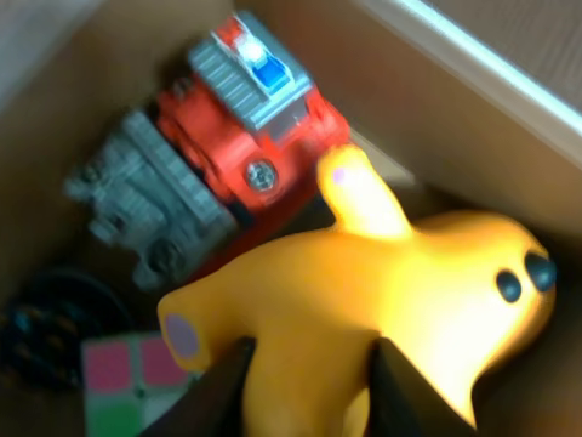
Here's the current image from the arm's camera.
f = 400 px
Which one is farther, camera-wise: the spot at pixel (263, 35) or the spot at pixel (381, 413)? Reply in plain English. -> Checking the spot at pixel (263, 35) against the spot at pixel (381, 413), the farther from the camera turns out to be the spot at pixel (263, 35).
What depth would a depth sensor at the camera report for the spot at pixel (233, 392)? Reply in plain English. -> From the viewpoint of this photo, the spot at pixel (233, 392) is 7.0 cm away.
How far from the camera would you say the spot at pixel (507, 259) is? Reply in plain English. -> From the lens, the spot at pixel (507, 259) is about 11.5 cm away.
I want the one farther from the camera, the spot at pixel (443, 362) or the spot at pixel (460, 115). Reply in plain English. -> Between the spot at pixel (443, 362) and the spot at pixel (460, 115), the greater distance from the camera belongs to the spot at pixel (460, 115).
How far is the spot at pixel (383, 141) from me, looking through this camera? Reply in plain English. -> The depth of the spot at pixel (383, 141) is 16.7 cm.
